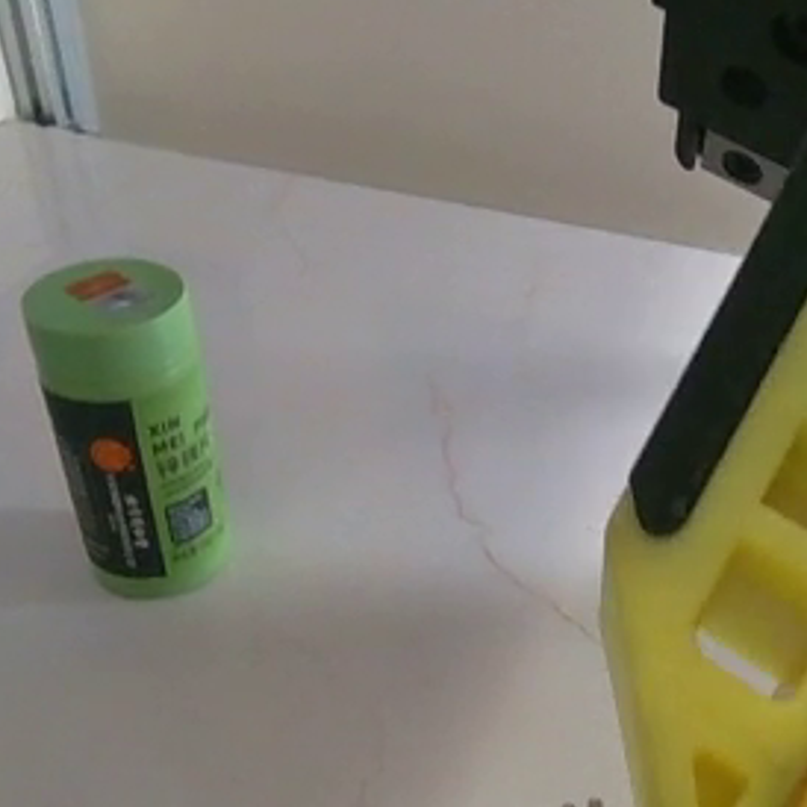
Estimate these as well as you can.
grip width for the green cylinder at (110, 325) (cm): 4.7
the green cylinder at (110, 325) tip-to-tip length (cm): 11.4
